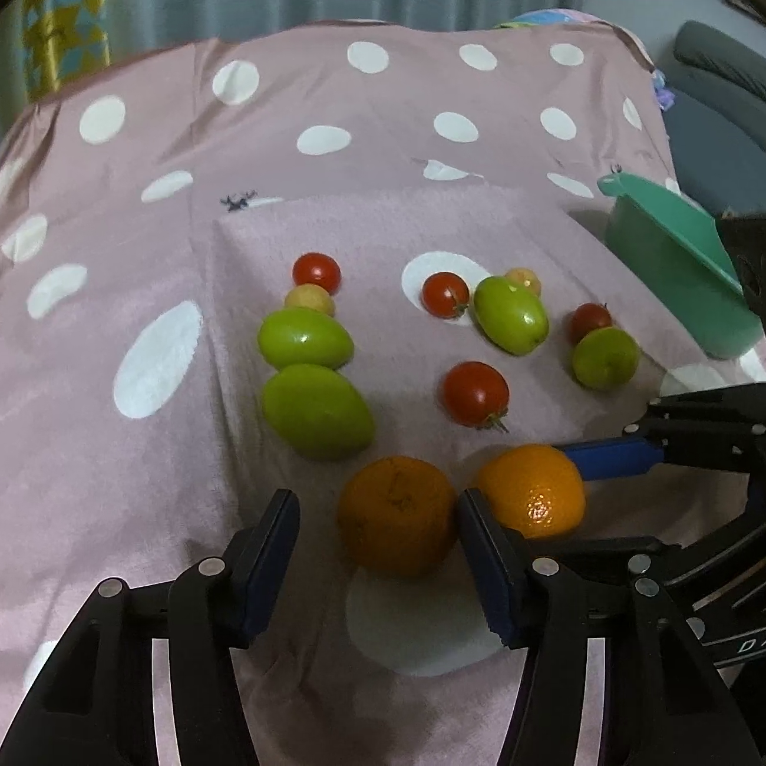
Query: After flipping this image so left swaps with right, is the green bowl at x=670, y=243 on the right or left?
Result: left
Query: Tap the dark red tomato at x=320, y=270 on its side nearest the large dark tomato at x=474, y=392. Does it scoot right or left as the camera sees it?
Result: left
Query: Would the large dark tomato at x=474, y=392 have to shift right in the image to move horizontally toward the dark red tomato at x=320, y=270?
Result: no
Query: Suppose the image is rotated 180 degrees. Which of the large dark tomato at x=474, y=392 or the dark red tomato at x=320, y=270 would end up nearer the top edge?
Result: the large dark tomato
